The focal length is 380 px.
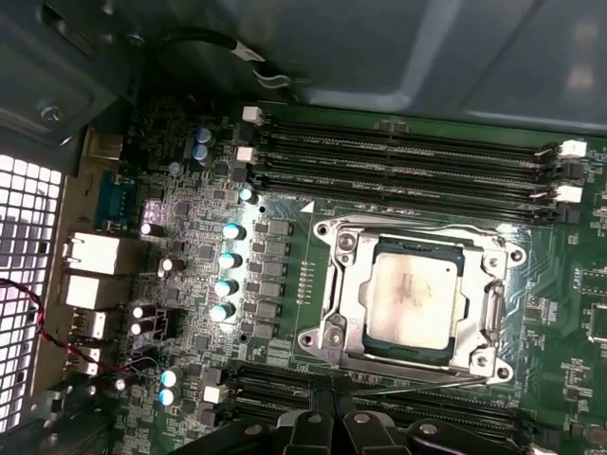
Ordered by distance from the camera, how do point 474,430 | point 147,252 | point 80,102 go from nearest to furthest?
point 80,102 → point 474,430 → point 147,252

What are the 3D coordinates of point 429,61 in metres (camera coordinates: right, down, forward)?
(0.048, -0.066, 0.142)

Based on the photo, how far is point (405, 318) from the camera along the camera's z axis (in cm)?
17.6

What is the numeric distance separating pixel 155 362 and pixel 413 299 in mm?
134

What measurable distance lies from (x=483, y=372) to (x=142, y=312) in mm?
165

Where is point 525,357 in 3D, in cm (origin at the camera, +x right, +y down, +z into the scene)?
(10.6, 5.9, 17.7)

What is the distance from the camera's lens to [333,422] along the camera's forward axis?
110mm

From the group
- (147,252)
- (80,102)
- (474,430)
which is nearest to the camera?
(80,102)

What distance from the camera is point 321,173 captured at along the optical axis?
0.191 metres

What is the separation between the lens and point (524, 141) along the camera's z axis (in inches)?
7.12

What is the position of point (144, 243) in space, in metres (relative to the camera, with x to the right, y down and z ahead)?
(-0.082, 0.005, 0.195)

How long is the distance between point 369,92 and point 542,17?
82mm

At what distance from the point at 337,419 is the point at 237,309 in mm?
92

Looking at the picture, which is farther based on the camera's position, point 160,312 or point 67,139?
point 160,312

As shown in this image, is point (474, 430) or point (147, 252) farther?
point (147, 252)

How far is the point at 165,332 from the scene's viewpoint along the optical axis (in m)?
0.184

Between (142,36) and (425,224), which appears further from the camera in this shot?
(425,224)

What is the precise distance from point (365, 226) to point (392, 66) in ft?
0.238

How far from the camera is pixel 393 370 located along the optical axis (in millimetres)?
181

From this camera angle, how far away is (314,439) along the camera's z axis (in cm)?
9.6

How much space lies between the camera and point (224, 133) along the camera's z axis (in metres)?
0.199

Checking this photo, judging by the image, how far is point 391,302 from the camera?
0.177m

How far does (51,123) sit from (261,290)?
111 millimetres
